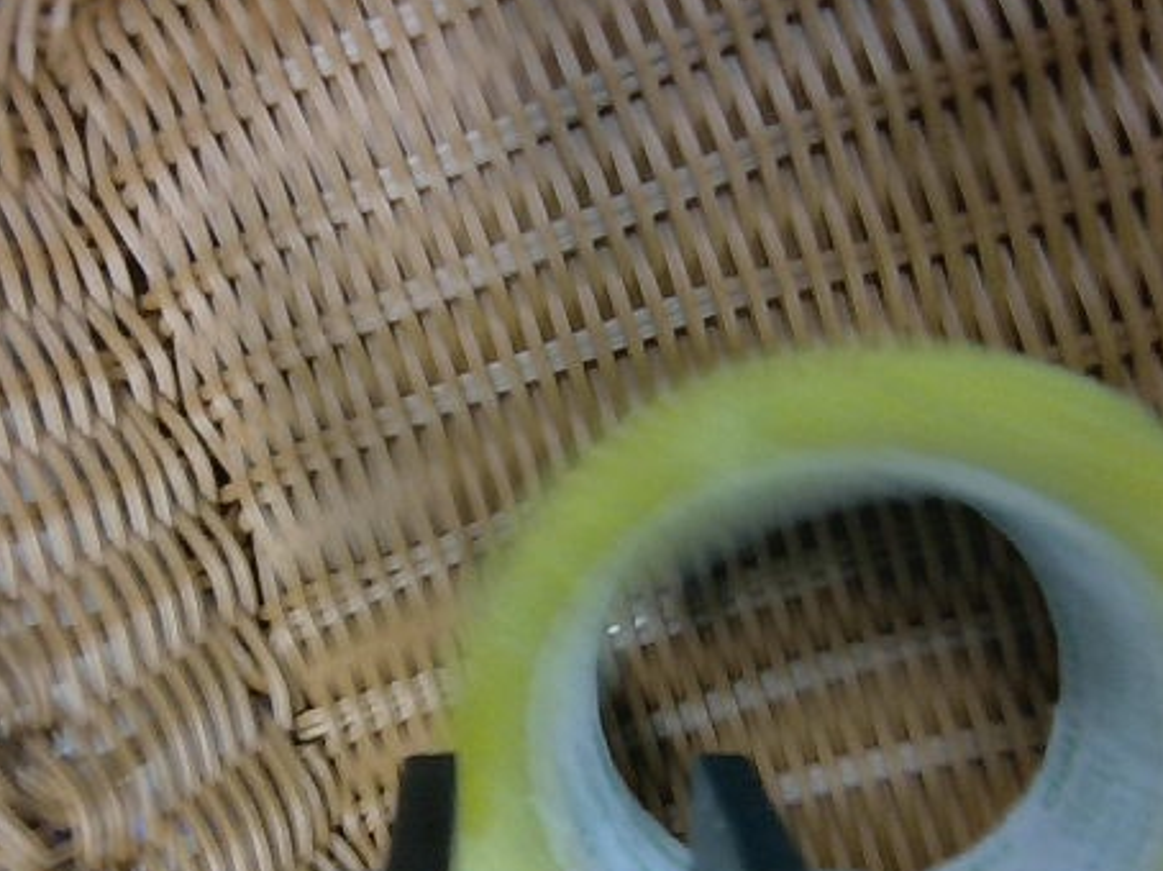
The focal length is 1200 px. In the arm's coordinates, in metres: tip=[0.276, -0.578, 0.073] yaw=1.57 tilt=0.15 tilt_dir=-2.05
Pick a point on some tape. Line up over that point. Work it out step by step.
Tape: pixel (1154, 821)
Where the gripper would land: (597, 758)
Gap right in the image: about 0.079 m
Gap up in the image: about -0.003 m
Image right, in the arm's axes = (cos(yaw), sin(yaw)) = (cos(1.57), sin(1.57)) = (0.001, 1.000)
Image up, in the arm's axes = (-sin(yaw), cos(yaw)) = (-1.000, 0.001)
Move = gap right * image right + gap up * image up = 0.079 * (0.001, 1.000) + (-0.003) * (-1.000, 0.001) = (0.003, 0.079) m
Goal = tip + move = (0.276, -0.578) + (0.003, 0.079) = (0.279, -0.499) m
Length of the move = sqrt(0.003^2 + 0.079^2) = 0.079 m
Lined up to begin with (within 0.02 m)? 0.079 >= 0.02, so no
